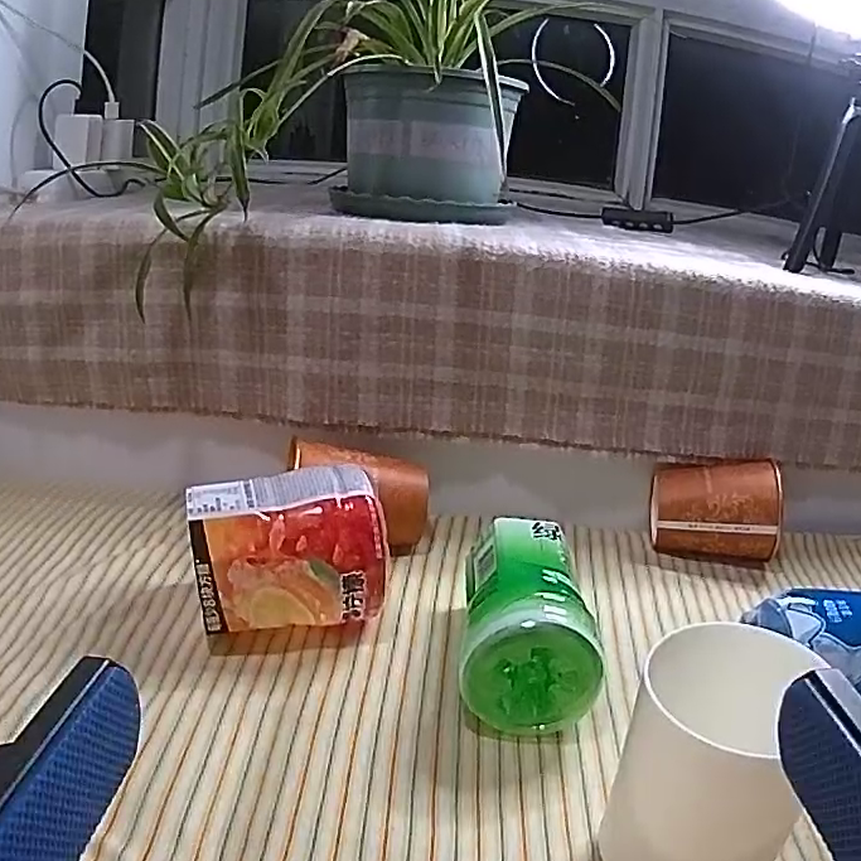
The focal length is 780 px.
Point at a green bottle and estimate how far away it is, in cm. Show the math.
Location: (528, 634)
Edge pixels: (465, 625), (595, 625)
Span in the image = 595 − 465 = 130 px
Real span ≈ 5.7 cm
Depth = focal length × real span ÷ span in the image = 780 × 5.7 ÷ 130 = 34.2 cm
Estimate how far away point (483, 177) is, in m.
0.574
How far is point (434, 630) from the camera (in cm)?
41.8
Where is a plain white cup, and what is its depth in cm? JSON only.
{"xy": [704, 811], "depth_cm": 22.2}
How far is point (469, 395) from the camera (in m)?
0.510
